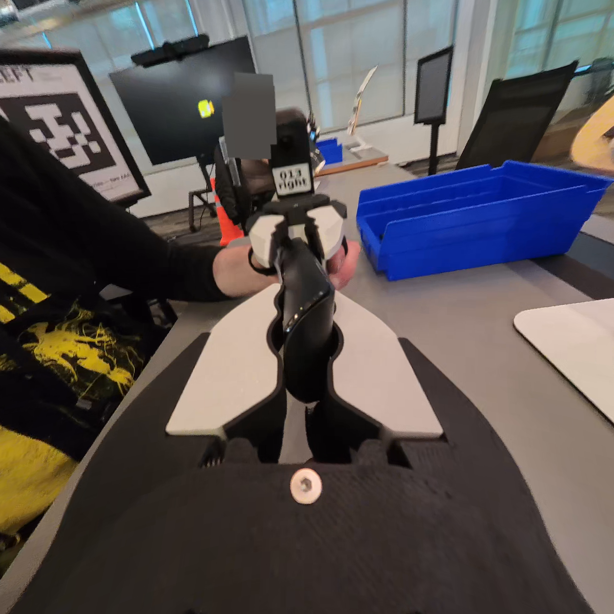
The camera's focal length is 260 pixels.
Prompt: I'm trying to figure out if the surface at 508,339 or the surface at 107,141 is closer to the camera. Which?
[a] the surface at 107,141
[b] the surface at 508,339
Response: [b] the surface at 508,339

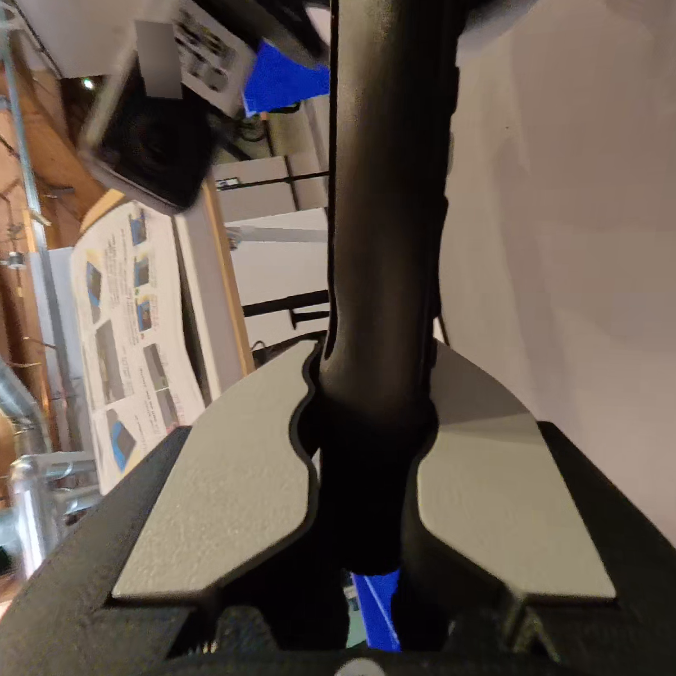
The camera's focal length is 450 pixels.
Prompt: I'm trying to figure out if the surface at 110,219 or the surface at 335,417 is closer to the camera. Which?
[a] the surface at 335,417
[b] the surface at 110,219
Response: [a] the surface at 335,417

